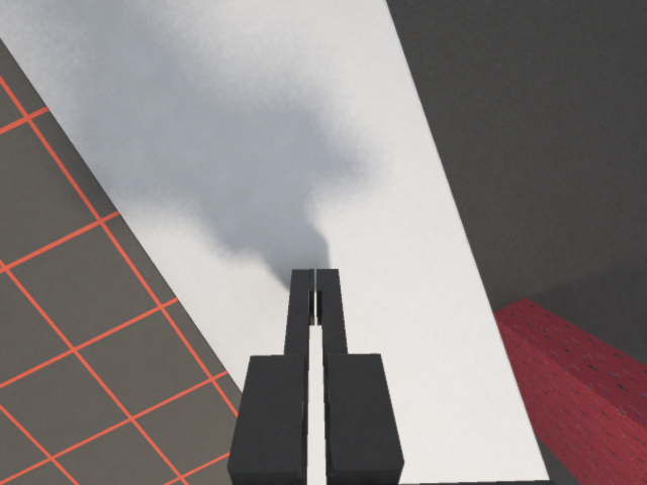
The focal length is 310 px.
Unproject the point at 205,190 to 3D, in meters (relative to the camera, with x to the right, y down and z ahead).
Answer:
(-0.059, -0.026, 0.156)

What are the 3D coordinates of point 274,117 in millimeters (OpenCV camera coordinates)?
(-24, -60, 152)

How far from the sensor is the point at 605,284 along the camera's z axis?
4.049 feet

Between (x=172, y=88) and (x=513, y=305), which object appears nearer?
(x=172, y=88)

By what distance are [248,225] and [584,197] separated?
1.385m

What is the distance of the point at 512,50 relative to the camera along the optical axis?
97.2cm

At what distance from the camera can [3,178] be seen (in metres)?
0.143

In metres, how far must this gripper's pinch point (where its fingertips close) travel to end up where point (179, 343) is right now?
0.082

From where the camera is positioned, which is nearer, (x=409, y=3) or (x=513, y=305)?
(x=409, y=3)

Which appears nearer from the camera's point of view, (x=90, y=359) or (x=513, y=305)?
(x=90, y=359)

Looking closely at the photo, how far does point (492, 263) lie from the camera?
1150 mm

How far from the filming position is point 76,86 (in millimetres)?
139

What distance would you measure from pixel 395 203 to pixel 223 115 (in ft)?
0.319

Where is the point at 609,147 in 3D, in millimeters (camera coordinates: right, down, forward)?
(995, -333, 1092)

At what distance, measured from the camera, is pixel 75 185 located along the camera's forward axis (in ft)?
0.482

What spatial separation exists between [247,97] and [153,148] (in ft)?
0.166

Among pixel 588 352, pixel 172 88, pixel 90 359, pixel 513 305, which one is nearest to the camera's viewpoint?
pixel 172 88

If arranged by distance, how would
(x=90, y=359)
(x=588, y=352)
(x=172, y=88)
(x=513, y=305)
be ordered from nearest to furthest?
(x=172, y=88)
(x=90, y=359)
(x=588, y=352)
(x=513, y=305)

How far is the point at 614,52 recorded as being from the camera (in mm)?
1012

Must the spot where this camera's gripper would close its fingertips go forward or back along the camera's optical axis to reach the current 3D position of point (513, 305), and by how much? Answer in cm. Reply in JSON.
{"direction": "forward", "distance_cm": 102.2}

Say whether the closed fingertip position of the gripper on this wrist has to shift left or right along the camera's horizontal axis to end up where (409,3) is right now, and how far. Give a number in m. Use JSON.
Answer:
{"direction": "right", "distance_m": 0.254}

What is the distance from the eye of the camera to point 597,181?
3.672 ft

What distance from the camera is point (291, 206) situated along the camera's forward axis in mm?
163

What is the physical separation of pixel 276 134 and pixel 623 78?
1432 mm

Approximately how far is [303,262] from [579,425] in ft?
4.029

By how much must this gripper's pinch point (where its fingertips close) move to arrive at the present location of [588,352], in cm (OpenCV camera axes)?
(76.3, 29.0, 72.9)

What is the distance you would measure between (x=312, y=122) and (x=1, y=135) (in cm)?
13.8
